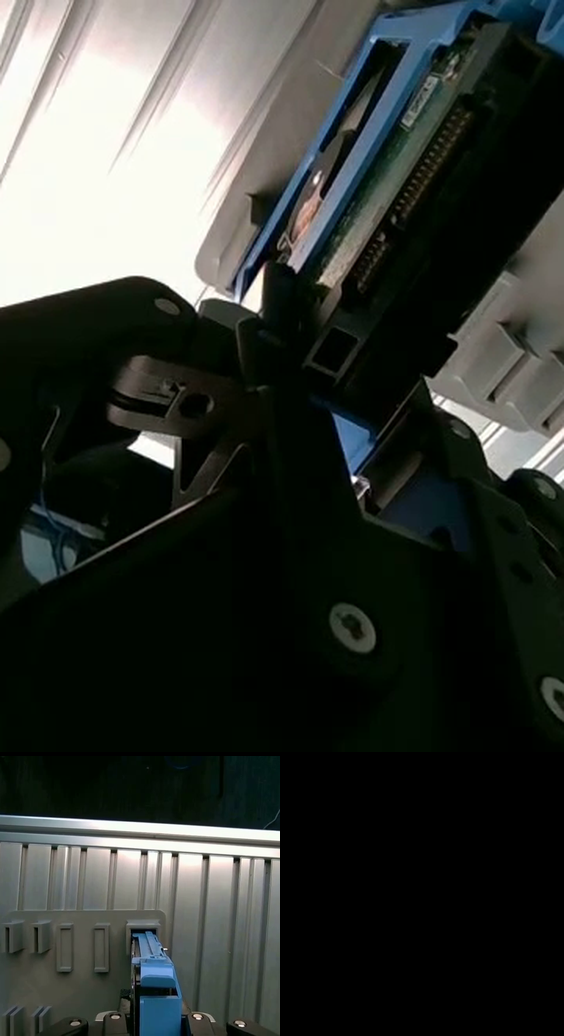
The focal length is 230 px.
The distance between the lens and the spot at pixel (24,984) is 0.294 m.
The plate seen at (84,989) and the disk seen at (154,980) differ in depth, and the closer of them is the disk.
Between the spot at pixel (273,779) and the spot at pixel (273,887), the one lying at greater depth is the spot at pixel (273,779).
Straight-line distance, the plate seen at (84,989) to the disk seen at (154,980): 0.211 m.
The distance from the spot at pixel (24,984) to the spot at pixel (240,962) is 0.282 m.
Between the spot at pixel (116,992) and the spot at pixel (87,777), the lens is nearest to the spot at pixel (116,992).
